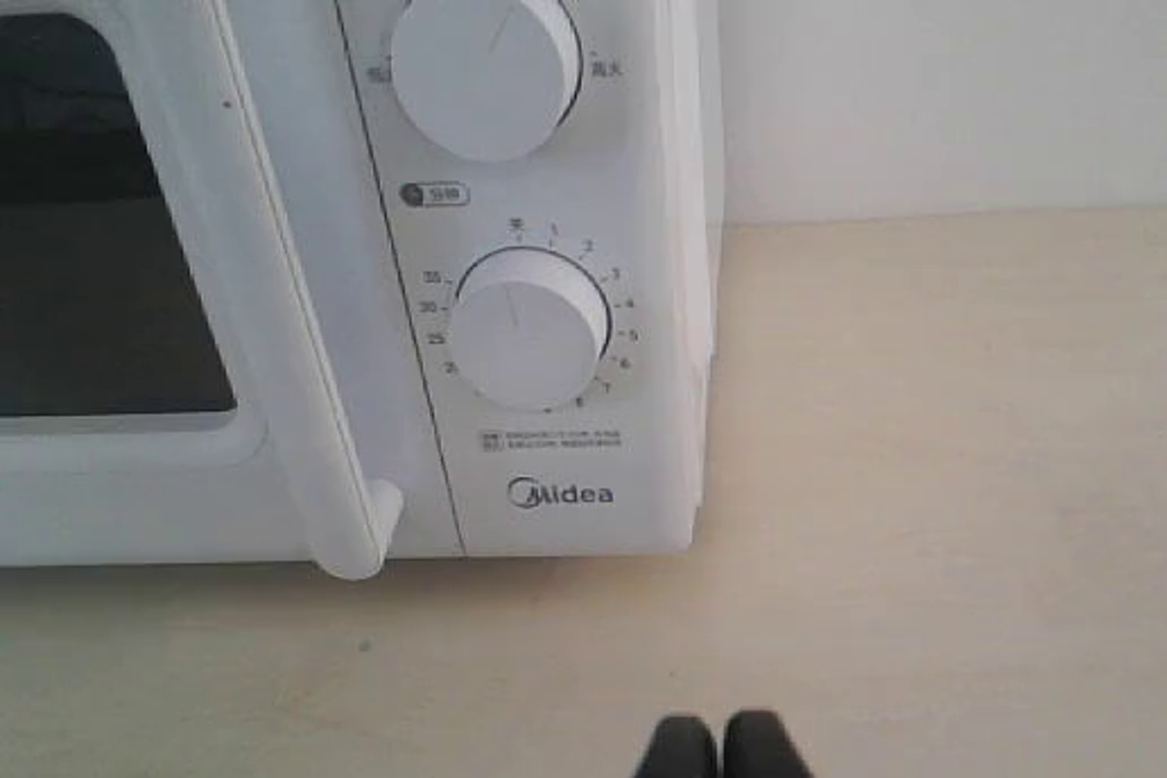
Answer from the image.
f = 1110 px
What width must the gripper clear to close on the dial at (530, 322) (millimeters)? roughly 45 mm
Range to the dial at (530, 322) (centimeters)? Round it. Close to 32 cm.
